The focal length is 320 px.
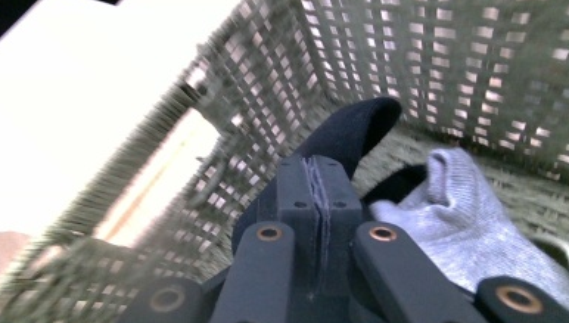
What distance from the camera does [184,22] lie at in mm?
395

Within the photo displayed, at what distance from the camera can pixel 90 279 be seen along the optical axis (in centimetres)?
15.5

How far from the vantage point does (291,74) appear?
0.692 feet

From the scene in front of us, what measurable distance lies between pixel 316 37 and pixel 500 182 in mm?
139

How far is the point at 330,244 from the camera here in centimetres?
8.1

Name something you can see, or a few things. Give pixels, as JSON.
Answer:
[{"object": "dark cloth", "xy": [350, 126]}, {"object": "grey sock", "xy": [454, 201]}]

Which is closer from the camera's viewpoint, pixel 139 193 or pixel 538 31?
pixel 538 31

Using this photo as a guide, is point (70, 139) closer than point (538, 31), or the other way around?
point (538, 31)

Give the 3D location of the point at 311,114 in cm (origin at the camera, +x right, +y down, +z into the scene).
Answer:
(2.1, -3.7, 24.9)

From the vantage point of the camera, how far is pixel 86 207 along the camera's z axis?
0.138 m

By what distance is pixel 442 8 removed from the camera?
0.137 metres

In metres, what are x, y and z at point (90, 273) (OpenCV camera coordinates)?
(-0.095, 0.055, 0.154)

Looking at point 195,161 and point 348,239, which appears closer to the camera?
point 348,239

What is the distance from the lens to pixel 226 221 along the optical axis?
0.224m

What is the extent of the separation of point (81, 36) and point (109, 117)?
132 mm

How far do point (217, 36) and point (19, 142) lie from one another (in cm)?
31.6

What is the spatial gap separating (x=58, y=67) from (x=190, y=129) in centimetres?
22.1

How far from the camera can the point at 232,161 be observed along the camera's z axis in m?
0.201
